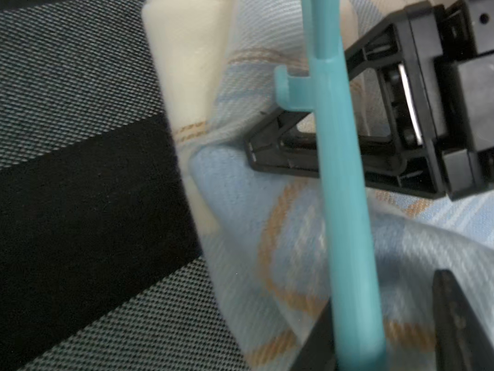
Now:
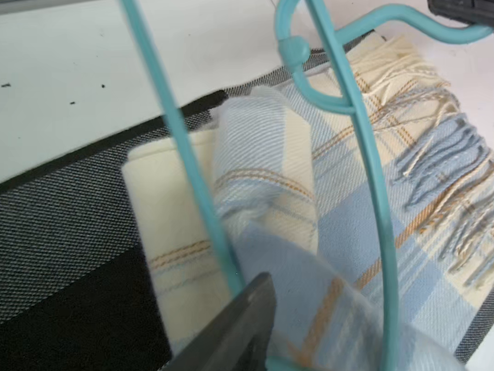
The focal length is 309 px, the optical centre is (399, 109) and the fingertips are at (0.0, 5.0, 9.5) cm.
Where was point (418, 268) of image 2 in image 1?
[480, 199]
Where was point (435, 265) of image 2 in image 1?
out of view
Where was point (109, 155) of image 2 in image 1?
[109, 2]
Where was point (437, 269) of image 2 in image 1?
out of view
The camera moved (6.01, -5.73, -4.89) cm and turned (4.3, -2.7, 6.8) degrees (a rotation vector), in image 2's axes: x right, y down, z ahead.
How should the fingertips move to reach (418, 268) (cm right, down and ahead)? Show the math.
Match in image 1: (480, 199)
Lens distortion: small
With the camera's turn undone = (480, 199) rotated by (-4.3, 2.7, -6.8) degrees = (510, 215)
Shift in x = 510 - 418 = 92 px
Pixels from centre = 510 - 399 = 111 px
Depth = (focal length * move right - pixels from centre * move ahead) / shift = (309 * 6.01 - 111 * (-4.89)) / 92 = (1857.09 - (-542.79)) / 92 = 2399.88 / 92 = 26.1 cm
Right of the camera: about 1.6 cm
Down from the camera: about 12.6 cm
Offset = (right, down, depth) - fingertips = (1.6, 12.6, 26.1) - (0.0, 5.0, 9.5) = (1.6, 7.6, 16.6) cm
Between the fingers? no
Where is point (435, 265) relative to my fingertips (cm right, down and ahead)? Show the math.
Match in image 1: out of view, so can't triangulate
Depth by eye: about 26.9 cm
Right of the camera: about 3.2 cm
Down from the camera: about 12.7 cm
Offset = (right, down, depth) - fingertips = (3.2, 12.7, 26.9) - (0.0, 5.0, 9.5) = (3.2, 7.7, 17.4) cm
Between the fingers? no
